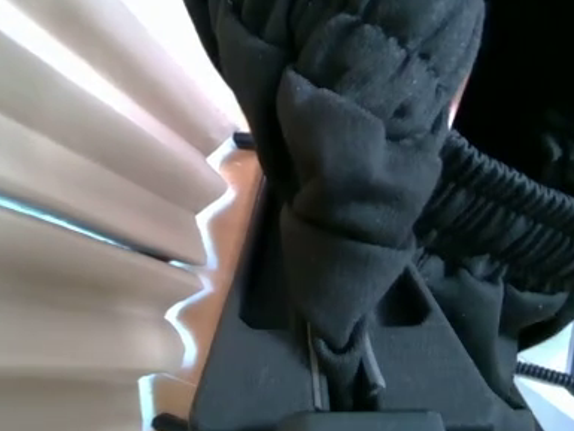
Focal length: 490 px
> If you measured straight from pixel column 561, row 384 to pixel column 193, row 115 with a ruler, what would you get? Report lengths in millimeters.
I'd say 922 mm.
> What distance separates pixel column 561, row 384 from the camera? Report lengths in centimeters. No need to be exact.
About 80 cm.
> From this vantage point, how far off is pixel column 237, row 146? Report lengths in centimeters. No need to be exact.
135 cm from the camera.
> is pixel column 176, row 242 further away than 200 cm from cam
No
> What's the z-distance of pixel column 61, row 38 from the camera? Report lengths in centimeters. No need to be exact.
Pixel column 61, row 38 sits about 80 cm away.
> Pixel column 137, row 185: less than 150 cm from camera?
Yes
